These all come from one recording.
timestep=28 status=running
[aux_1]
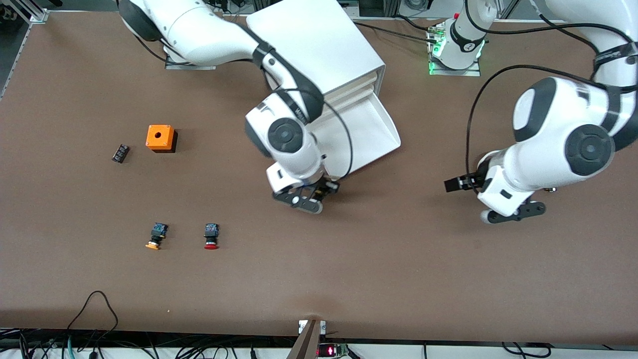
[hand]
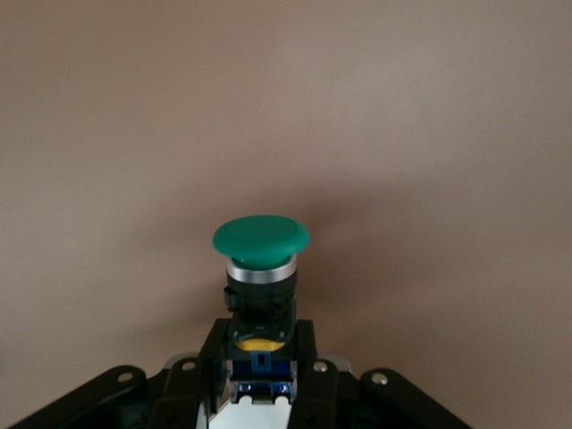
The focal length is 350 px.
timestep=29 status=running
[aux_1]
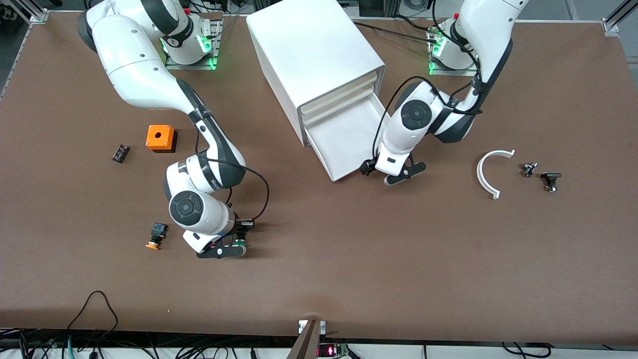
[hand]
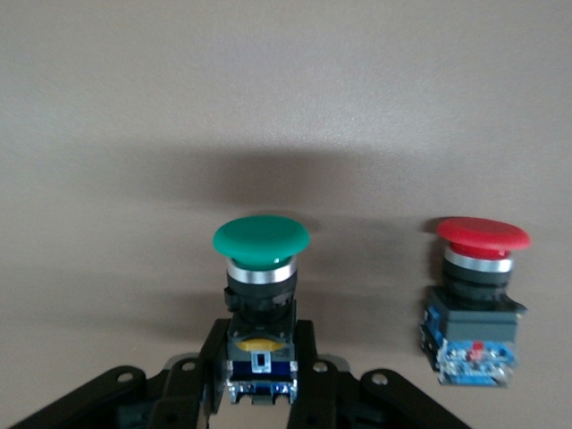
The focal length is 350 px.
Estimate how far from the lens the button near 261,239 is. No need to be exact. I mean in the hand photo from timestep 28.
about 135 mm
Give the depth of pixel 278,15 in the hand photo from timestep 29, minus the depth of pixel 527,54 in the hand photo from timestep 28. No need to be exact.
-80 mm
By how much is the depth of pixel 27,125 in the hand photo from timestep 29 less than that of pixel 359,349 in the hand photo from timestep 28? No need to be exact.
124 mm
